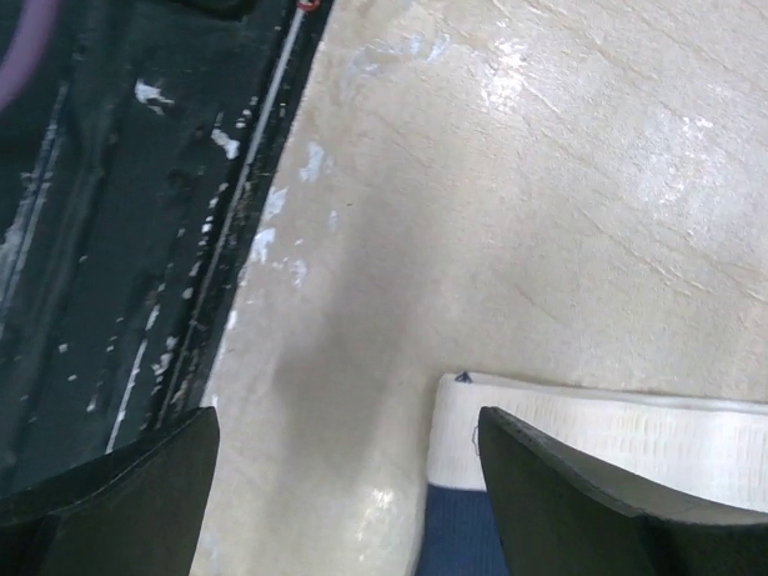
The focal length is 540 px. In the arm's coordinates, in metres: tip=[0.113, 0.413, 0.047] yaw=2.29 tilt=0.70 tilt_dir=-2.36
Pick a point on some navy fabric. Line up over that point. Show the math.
Navy fabric: pixel (460, 551)
Spot straight below the gripper: (352, 383)
Gap right in the image ~ 0.037 m
Gap up in the image ~ -0.058 m
Image right, in the arm's axes = (cos(yaw), sin(yaw)) = (cos(2.29), sin(2.29)) = (-0.659, 0.752)
Image up, in the arm's axes = (-sin(yaw), cos(yaw)) = (-0.752, -0.659)
Move = gap right * image right + gap up * image up = 0.037 * (-0.659, 0.752) + (-0.058) * (-0.752, -0.659) = (0.019, 0.066) m
Target = tip + move = (0.113, 0.413) + (0.019, 0.066) = (0.132, 0.479) m
Length of the move = sqrt(0.019**2 + 0.066**2) = 0.069 m
Already lined up (within 0.02 m)? 0.069 >= 0.02, so no
